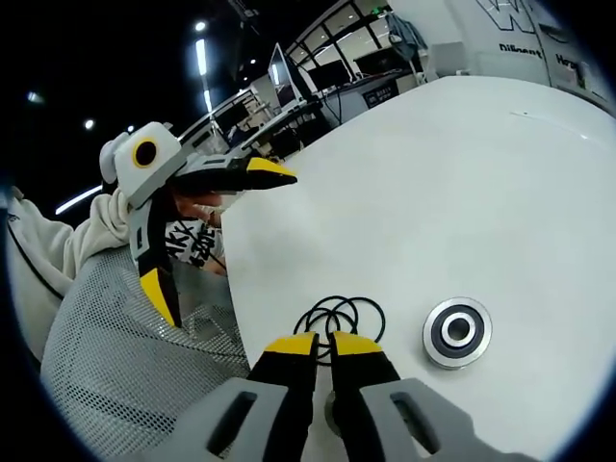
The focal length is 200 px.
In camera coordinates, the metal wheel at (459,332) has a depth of 8.1 cm.
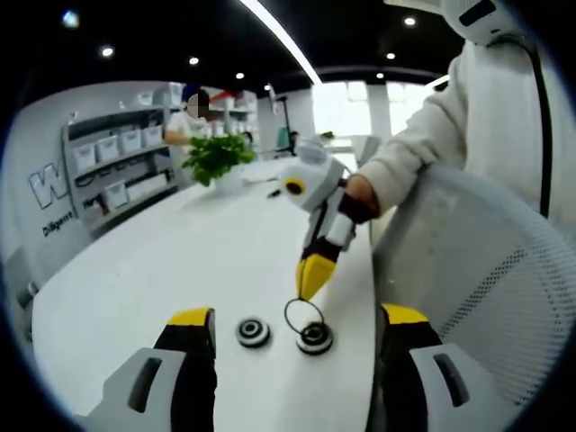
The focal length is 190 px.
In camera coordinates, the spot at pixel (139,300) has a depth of 26.8 cm.
